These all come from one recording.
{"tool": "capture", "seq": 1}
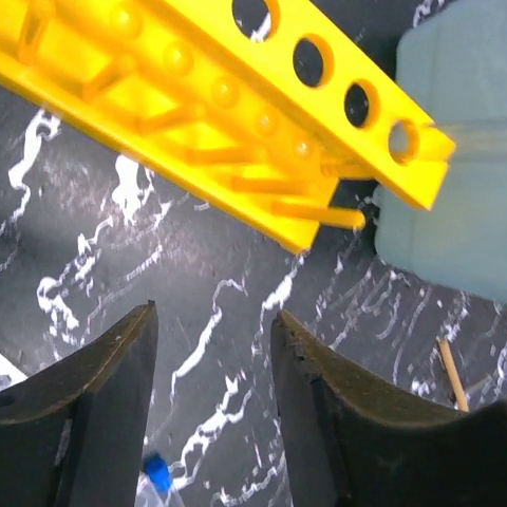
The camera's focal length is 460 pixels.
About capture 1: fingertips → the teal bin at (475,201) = 18.9 cm.
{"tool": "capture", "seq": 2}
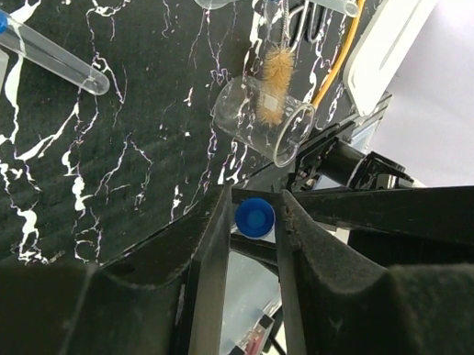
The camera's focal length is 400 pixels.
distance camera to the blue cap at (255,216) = 13.4 cm.
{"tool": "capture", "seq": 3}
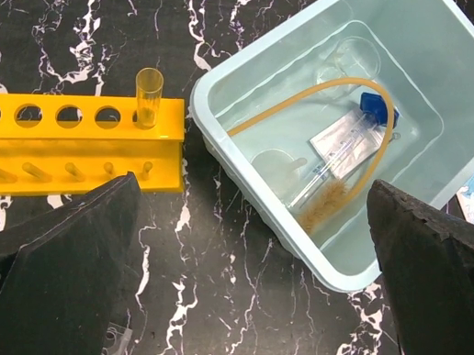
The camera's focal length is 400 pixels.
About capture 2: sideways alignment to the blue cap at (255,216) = Right by 0.2 cm.
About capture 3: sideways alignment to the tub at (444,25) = Right by 20.0 cm.
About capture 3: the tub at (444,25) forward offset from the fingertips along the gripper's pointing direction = 27.7 cm.
